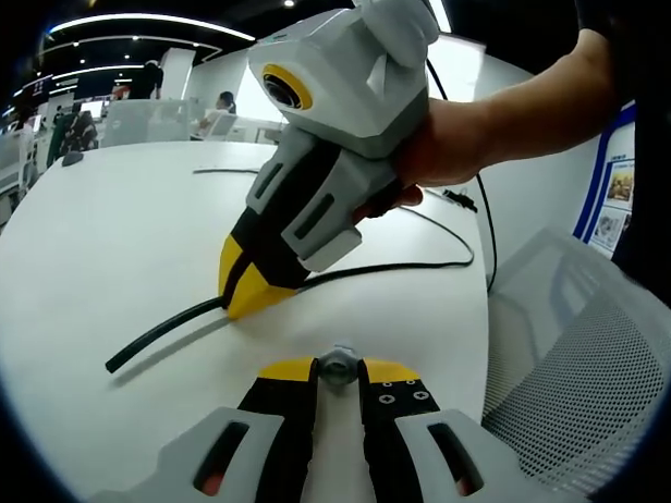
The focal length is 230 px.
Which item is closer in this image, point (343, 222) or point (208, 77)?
point (343, 222)

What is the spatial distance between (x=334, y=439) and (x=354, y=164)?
5.55 inches

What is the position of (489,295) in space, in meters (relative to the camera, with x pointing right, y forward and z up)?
(0.280, 0.347, -0.079)

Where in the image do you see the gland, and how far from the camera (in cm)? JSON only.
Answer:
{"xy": [340, 364], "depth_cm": 11.3}

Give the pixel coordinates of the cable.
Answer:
[159,331]

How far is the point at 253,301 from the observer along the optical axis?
0.126 m

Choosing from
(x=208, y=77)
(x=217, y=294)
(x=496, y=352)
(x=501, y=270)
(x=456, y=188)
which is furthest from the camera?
(x=208, y=77)

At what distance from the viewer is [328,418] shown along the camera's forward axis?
0.101 m

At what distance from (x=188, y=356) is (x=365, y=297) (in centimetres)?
15.7

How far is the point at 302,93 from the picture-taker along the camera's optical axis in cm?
7.7

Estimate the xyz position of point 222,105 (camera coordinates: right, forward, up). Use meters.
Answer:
(-1.424, 2.227, 1.854)

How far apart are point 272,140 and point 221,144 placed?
256.6 cm

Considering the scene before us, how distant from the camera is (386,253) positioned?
1.037 feet

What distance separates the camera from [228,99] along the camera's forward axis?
220.9 centimetres

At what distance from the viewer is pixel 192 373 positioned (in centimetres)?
9.6

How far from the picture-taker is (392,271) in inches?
10.78

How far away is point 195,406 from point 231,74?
6087 millimetres

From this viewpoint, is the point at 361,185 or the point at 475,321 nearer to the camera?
the point at 361,185

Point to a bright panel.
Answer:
(460, 69)

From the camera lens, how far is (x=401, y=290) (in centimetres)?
24.1
